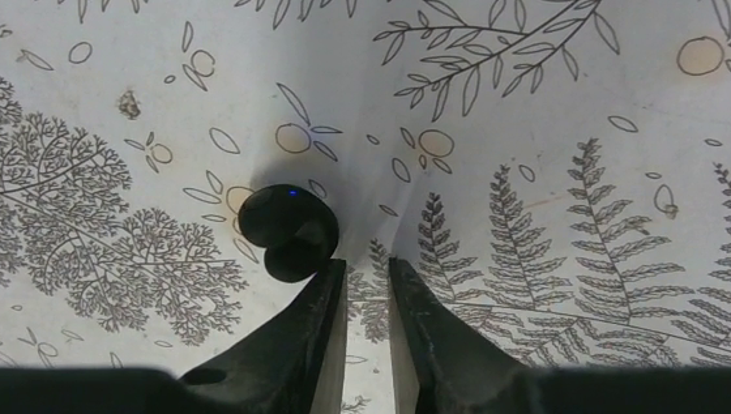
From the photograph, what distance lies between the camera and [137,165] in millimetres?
147

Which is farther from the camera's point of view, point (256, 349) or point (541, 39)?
point (541, 39)

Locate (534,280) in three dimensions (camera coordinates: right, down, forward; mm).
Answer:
(44, 19, 147)

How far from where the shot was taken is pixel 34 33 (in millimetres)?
131

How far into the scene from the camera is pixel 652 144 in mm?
122

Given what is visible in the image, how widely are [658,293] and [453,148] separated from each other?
2.60 inches

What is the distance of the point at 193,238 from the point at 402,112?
7.0 cm

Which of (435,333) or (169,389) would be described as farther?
(435,333)

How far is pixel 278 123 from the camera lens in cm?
13.3

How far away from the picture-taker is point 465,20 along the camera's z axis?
0.374 feet

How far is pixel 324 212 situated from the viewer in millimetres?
143

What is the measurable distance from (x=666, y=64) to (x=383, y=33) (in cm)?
5.8

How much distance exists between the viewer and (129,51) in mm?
129

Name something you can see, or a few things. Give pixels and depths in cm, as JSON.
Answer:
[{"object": "black earbud", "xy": [289, 231], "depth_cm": 14.2}]

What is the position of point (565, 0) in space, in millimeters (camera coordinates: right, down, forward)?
(39, -40, 109)

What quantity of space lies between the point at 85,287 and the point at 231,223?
0.195 feet

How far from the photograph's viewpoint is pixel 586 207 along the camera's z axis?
0.13 metres

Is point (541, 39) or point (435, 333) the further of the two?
point (541, 39)
